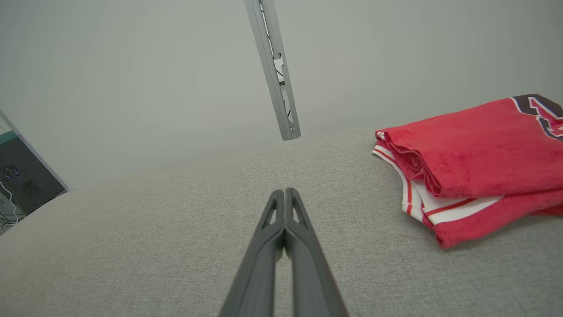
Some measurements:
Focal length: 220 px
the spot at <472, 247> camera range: 171 mm
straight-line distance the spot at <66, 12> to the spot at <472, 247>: 976 mm
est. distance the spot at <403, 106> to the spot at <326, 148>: 432 mm
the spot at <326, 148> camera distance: 368 mm
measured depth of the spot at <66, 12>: 563 mm
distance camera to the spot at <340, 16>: 552 mm
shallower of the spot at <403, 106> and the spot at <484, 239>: The spot at <484, 239>
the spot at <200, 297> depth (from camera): 191 mm
